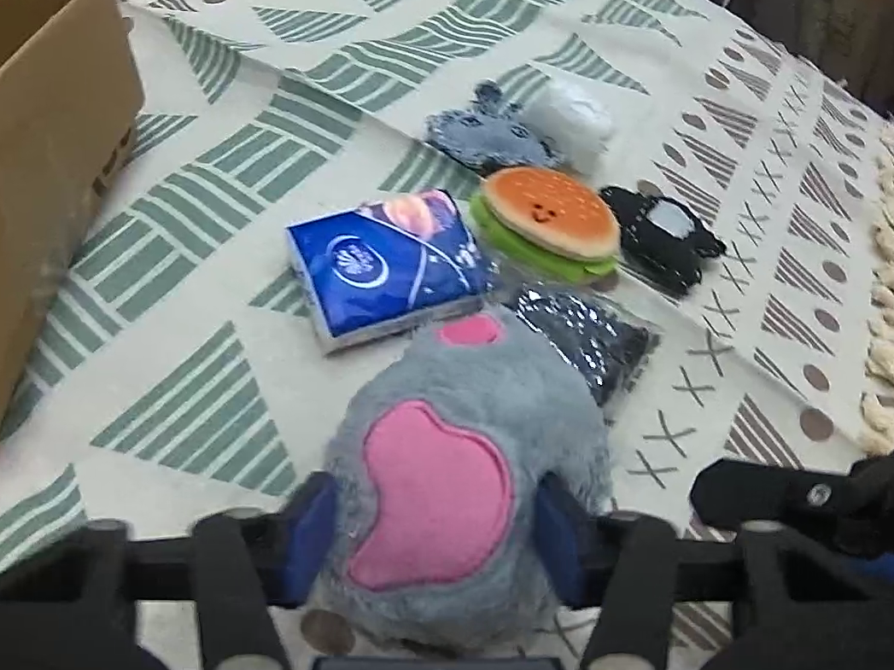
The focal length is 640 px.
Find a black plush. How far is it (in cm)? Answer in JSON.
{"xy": [666, 235], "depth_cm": 27.7}
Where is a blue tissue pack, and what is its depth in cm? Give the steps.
Location: (382, 271)
Endpoints: (304, 291), (475, 241)
Size in pixels = sqrt((475 - 304)**2 + (291 - 241)**2) = 178 px
True size ~ 7.0 cm
Depth = focal length * true size / size in pixels = 640 * 7.0 / 178 = 25.2 cm
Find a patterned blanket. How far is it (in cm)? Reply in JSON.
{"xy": [358, 24], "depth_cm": 37.8}
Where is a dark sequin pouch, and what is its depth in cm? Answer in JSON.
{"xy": [585, 337], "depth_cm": 22.3}
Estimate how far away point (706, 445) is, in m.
0.238
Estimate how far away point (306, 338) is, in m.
0.238
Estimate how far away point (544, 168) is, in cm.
26.0
